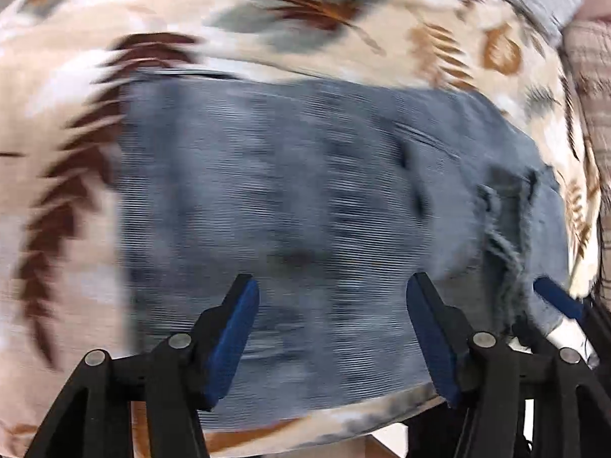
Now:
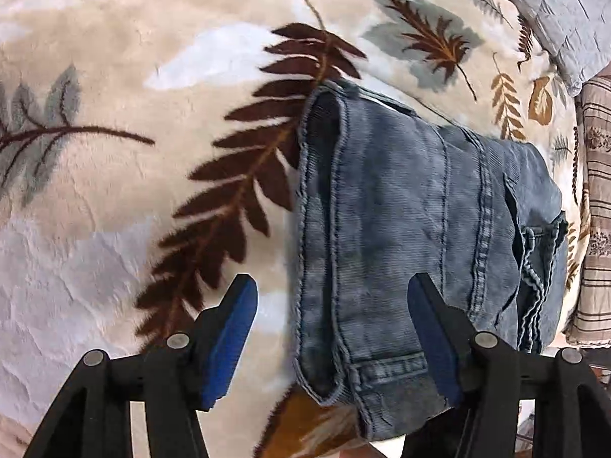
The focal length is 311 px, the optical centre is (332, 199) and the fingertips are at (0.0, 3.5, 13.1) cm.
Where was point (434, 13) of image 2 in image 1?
out of view
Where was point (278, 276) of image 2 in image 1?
[107, 249]
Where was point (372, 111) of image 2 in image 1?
[169, 86]
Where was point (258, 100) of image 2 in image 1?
[94, 107]
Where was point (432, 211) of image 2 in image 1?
[250, 169]
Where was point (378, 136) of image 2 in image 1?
[169, 106]
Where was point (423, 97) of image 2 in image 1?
[279, 61]
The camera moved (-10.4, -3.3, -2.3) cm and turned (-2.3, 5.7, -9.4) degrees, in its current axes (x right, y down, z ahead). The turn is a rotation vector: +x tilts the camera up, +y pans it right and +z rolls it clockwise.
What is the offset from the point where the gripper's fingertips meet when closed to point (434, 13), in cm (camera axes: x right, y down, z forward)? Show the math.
In image 1: out of view, so can't triangulate
Depth by eye ≈ 23.9 cm
Right of the camera ≈ 9.5 cm
Down from the camera ≈ -17.2 cm
From the fingertips = (right, down, depth) - fingertips = (9.5, -17.2, 23.9) - (0.0, 3.5, 13.1) = (9.5, -20.7, 10.8) cm
Would closing now pinch that exact spot? no
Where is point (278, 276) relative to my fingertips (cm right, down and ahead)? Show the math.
In image 1: (107, 249)
Lens distortion: too large to triangulate
Depth by eye ≈ 14.0 cm
Right of the camera ≈ -2.5 cm
Down from the camera ≈ 3.6 cm
From the fingertips = (right, down, depth) - fingertips = (-2.5, 3.6, 14.0) - (0.0, 3.5, 13.1) = (-2.5, 0.1, 0.9) cm
Would closing now pinch that exact spot? maybe
